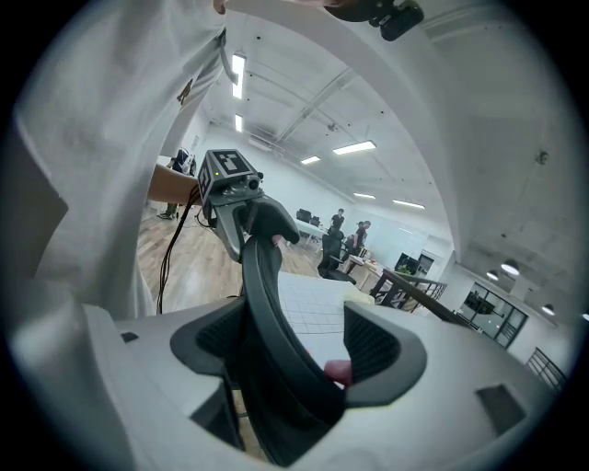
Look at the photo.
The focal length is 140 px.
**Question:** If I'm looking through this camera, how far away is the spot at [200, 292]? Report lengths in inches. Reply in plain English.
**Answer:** In camera coordinates, the spot at [200, 292] has a depth of 47.1 in.

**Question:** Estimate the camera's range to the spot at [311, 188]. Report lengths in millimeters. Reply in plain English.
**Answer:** In this image, the depth of the spot at [311, 188] is roughly 5638 mm.

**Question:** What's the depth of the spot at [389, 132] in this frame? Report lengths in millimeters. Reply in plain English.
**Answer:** Seen from the camera, the spot at [389, 132] lies at a depth of 2266 mm.

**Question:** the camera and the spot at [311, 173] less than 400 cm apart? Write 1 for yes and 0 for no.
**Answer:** 0

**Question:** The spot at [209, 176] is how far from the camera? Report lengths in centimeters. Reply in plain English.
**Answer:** From the lens, the spot at [209, 176] is about 20.2 cm away.

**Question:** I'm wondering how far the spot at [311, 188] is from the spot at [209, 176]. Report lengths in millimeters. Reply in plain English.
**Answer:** As the crow flies, the spot at [209, 176] to the spot at [311, 188] is 5794 mm.

